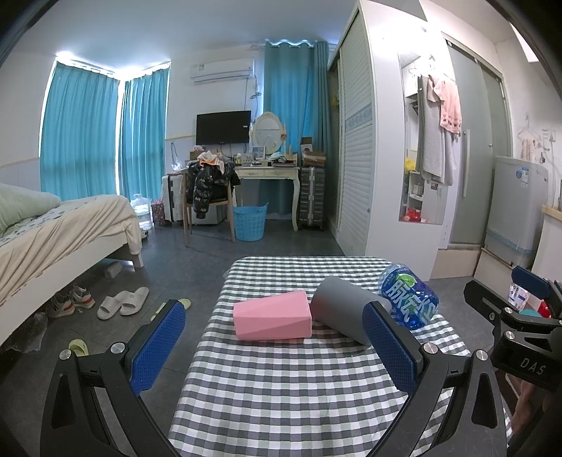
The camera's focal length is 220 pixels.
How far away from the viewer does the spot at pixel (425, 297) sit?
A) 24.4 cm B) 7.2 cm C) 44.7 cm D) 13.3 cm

A)

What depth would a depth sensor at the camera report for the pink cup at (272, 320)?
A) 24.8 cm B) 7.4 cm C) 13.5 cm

A)

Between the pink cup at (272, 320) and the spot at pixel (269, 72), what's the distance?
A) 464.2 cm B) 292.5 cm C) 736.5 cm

B)

